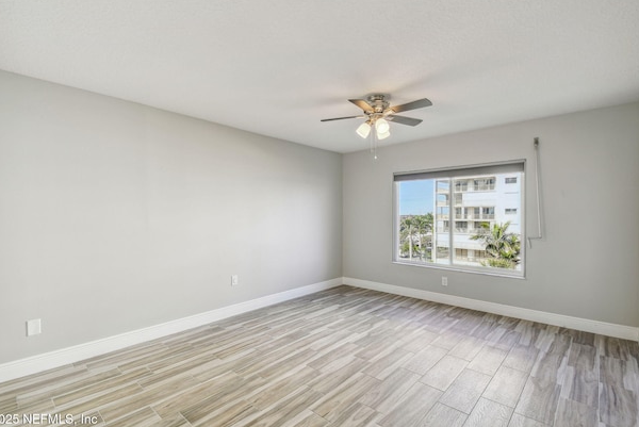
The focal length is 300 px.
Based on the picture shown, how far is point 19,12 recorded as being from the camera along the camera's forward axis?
70.4 inches

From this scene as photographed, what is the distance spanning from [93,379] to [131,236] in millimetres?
1329

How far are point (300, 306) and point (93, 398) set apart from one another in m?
2.61

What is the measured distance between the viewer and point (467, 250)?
4468mm

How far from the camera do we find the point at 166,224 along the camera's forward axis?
3.47 metres

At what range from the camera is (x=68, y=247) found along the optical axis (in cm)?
282

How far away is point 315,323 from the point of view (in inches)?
149

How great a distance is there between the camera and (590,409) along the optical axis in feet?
6.96

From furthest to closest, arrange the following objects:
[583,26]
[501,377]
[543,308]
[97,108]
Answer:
[543,308] → [97,108] → [501,377] → [583,26]

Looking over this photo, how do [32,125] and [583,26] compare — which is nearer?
[583,26]

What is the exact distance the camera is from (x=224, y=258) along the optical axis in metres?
4.00

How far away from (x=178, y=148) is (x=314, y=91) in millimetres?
1800

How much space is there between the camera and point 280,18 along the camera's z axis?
184cm

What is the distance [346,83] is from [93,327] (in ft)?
10.9

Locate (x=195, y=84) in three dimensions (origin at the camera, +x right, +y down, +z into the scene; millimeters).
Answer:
(-1140, -1184, 2777)

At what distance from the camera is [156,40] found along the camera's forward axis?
2081mm

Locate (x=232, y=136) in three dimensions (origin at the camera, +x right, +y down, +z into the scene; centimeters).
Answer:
(-118, -104, 412)

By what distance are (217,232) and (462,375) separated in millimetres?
3099

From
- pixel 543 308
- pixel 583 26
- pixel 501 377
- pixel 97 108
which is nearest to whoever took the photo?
pixel 583 26

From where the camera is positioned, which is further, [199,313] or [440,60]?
[199,313]

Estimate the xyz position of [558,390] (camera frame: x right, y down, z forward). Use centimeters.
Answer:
(185, 137, 234)

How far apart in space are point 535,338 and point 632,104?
8.84ft

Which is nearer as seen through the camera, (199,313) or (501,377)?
(501,377)
